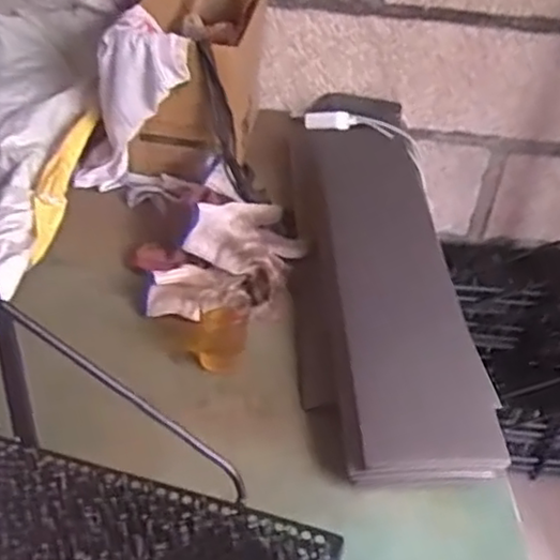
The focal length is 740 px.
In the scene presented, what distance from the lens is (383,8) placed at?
127.3cm

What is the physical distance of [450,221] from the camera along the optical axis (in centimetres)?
153.9

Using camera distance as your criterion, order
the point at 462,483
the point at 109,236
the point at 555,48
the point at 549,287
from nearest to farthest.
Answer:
the point at 462,483 < the point at 109,236 < the point at 555,48 < the point at 549,287

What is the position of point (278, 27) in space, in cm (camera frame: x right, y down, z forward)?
(-0.2, -45.4, 132.5)

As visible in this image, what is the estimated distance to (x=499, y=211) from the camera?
4.995 ft

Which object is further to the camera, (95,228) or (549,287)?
(549,287)

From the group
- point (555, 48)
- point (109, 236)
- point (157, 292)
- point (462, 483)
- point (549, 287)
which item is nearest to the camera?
point (462, 483)

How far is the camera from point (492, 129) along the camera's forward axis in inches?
55.85

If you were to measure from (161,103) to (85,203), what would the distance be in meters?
0.198

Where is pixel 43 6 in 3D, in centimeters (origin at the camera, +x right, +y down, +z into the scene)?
(-43.3, -50.0, 136.1)

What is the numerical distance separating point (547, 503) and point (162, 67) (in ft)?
3.656

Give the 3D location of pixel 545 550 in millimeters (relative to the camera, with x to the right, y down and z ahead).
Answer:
(490, 500, 1365)

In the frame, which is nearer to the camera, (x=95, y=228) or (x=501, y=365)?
(x=95, y=228)

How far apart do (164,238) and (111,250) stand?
9.4 cm

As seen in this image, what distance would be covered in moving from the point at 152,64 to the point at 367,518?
683 millimetres

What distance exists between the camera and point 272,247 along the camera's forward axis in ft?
3.350

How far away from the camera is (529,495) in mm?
1493

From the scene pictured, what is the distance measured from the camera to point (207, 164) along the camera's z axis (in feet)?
3.546

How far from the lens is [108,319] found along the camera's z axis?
92.5 centimetres

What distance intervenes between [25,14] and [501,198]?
3.221ft

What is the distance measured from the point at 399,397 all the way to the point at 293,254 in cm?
24.9

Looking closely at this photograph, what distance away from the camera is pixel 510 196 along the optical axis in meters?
1.497

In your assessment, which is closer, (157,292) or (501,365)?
(157,292)
